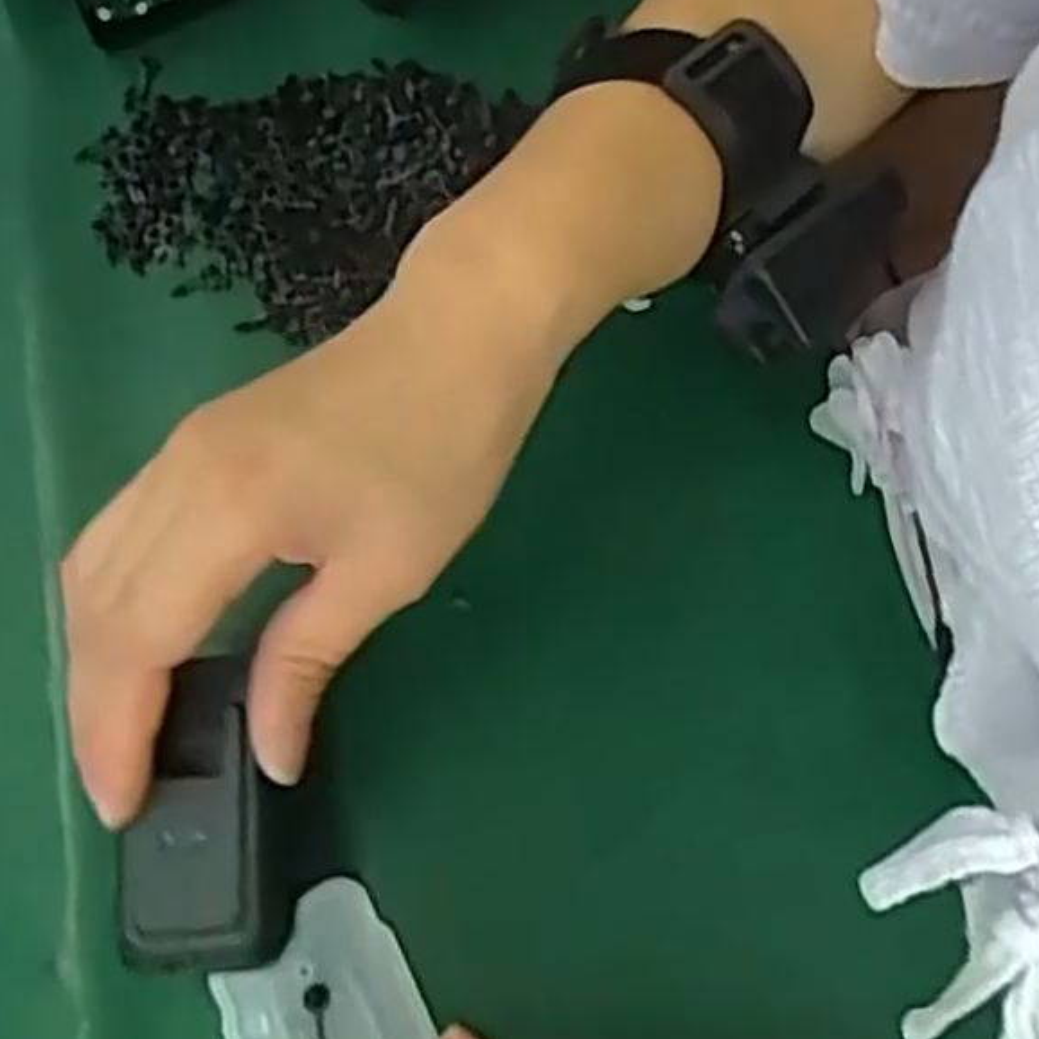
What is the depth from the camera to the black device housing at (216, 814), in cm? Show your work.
Opposite edges: (210, 654), (208, 974)
Actual size across the line of sight ≈ 7.4 cm
Size in pixels = √((210 − 208)² + (974 − 654)²) = 320 px
Focal length ≈ 1260 px
Distance = focal length × actual size ÷ size in pixels = 1260 × 7.4 ÷ 320 = 29.1 cm
